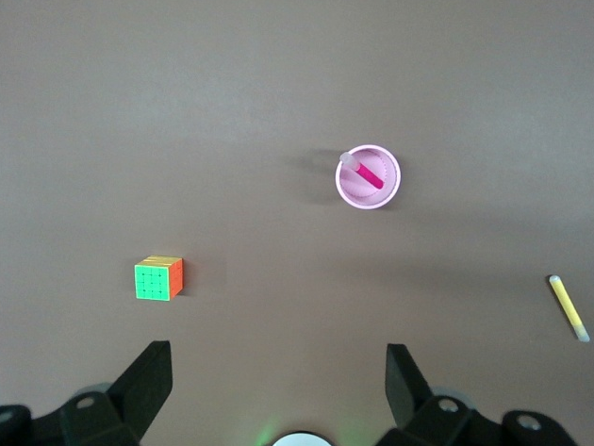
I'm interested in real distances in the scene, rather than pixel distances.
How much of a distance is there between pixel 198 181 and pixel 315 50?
28.8 cm

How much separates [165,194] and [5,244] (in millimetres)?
331

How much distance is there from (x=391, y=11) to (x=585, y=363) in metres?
0.682

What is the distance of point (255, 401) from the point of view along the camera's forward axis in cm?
70.3

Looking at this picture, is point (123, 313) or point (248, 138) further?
point (123, 313)

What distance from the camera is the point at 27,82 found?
0.625m

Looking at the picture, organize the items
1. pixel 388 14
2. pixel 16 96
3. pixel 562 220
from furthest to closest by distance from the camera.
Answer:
pixel 16 96, pixel 562 220, pixel 388 14

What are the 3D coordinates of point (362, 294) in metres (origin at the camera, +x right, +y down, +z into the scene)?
(0.116, 0.127, 0.644)

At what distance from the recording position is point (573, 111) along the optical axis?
1.833ft

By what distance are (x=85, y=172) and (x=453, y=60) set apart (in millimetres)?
642

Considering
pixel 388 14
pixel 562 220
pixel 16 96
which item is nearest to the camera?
pixel 388 14

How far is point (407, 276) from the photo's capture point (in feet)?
2.072

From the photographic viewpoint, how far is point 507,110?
1.860ft

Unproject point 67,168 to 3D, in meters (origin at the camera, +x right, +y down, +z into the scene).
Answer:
(-0.406, -0.097, 0.647)

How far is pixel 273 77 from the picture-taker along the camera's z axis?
0.590 metres

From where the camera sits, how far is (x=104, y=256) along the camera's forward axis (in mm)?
673

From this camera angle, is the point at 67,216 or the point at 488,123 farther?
the point at 67,216

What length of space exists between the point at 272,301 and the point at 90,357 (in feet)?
1.271

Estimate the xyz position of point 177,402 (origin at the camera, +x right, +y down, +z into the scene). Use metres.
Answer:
(-0.237, 0.355, 0.719)

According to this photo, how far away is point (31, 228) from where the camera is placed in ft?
2.212

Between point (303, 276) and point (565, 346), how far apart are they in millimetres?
478

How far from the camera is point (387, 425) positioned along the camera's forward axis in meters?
0.687

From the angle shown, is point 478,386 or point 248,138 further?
point 478,386
